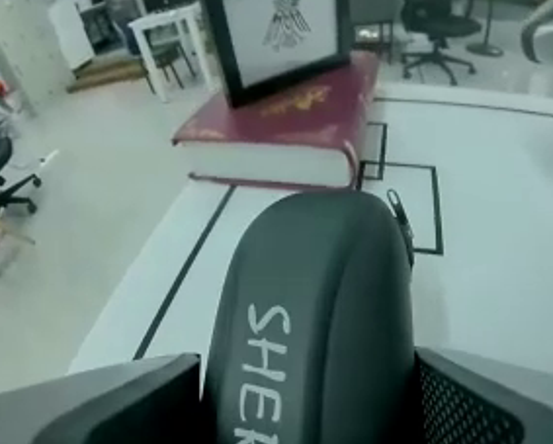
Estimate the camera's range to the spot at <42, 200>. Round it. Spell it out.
one hundred eighty-four centimetres
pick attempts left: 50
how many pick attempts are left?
There are 50 pick attempts left.
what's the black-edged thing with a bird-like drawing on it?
It's a framed picture.
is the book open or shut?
The book is shut.
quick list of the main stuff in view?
Dark case, thick book, framed picture, table, office chairs
